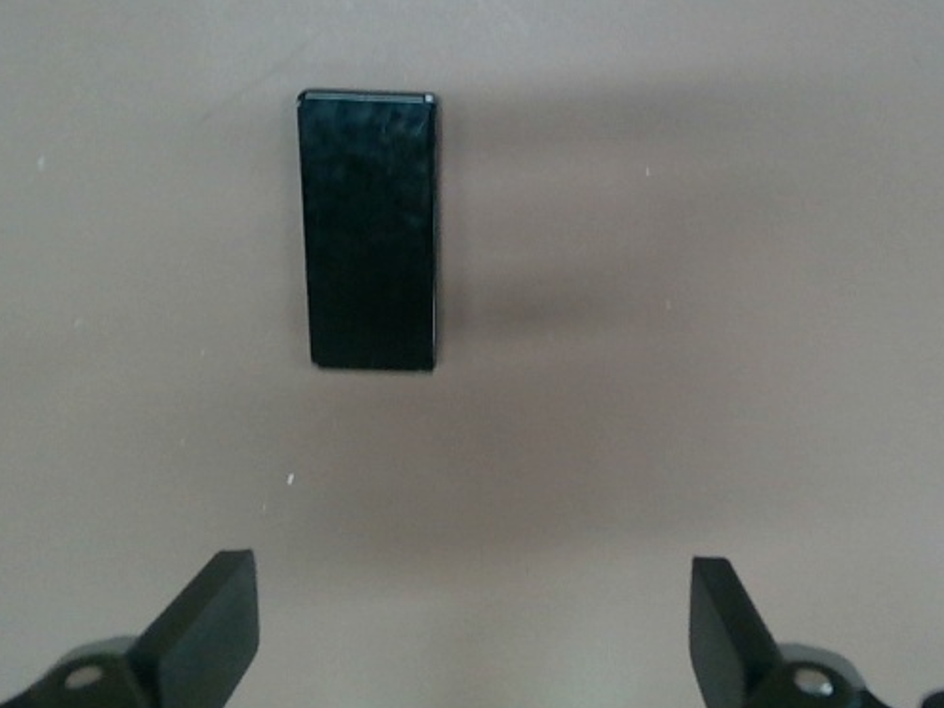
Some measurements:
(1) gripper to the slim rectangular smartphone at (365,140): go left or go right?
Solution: That's left.
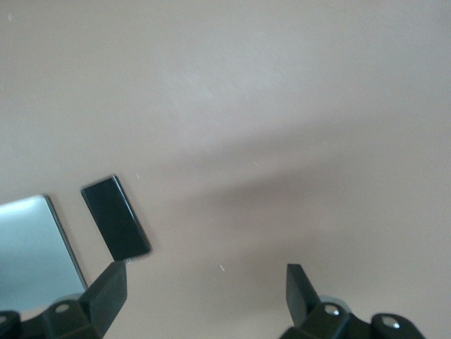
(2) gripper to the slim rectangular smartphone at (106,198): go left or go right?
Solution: That's left.
